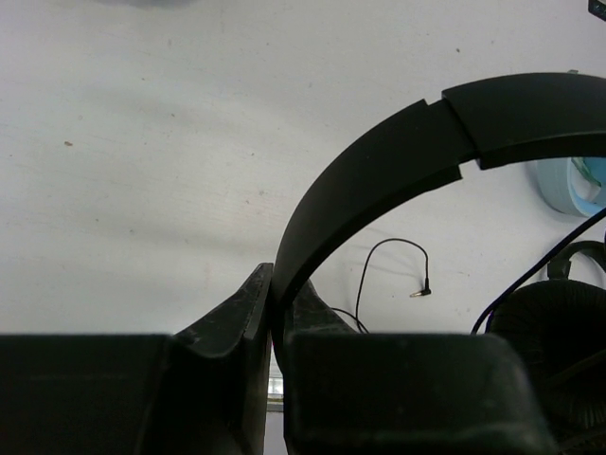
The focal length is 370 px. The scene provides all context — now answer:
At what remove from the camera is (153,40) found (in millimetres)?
400

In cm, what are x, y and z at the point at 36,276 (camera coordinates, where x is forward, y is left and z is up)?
(34.8, 24.5, -4.3)

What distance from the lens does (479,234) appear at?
1.747ft

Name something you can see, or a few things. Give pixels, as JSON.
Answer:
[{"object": "band", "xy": [398, 161]}]

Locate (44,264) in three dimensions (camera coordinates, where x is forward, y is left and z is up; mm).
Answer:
(351, 239, -32)

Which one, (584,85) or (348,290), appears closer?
(584,85)

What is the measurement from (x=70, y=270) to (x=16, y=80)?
0.190m

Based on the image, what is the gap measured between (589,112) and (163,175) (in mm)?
381

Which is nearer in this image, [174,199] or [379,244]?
[174,199]

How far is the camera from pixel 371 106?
0.487 meters

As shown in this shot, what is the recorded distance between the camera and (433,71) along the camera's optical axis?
0.527m

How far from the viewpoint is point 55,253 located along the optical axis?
35.4 centimetres

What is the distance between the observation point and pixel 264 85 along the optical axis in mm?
439

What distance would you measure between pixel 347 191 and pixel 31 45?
42.4 centimetres

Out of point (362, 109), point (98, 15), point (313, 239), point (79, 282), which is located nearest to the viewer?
point (313, 239)

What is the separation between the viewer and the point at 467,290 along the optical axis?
1.695 feet

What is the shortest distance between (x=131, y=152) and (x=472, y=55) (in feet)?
1.651

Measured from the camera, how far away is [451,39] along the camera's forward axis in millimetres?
543
